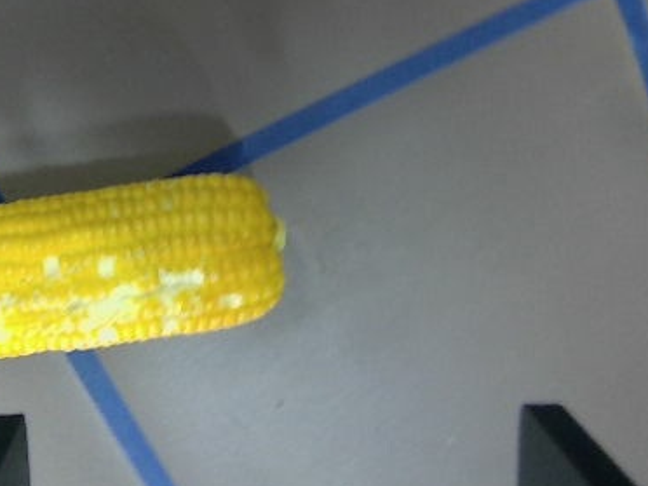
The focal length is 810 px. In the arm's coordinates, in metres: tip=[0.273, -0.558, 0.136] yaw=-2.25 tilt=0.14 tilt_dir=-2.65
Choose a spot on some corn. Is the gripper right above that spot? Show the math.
Corn: at (128, 263)
Spot straight below the gripper: (209, 276)
Error right in the picture ≈ -0.025 m
Error up in the picture ≈ 0.006 m
Picture right, in the arm's axes = (cos(yaw), sin(yaw)) = (cos(-2.25), sin(-2.25)) = (-0.628, -0.778)
Picture up, in the arm's axes = (-sin(yaw), cos(yaw)) = (0.778, -0.628)
Move = error right · picture right + error up · picture up = -0.025 · (-0.628, -0.778) + 0.006 · (0.778, -0.628) = (0.020, 0.016) m
Goal = tip + move = (0.273, -0.558) + (0.020, 0.016) = (0.293, -0.542) m
Distance to move = √(0.020² + 0.016²) = 0.026 m
Lined up (within 0.02 m)? 0.026 ≥ 0.02, so no
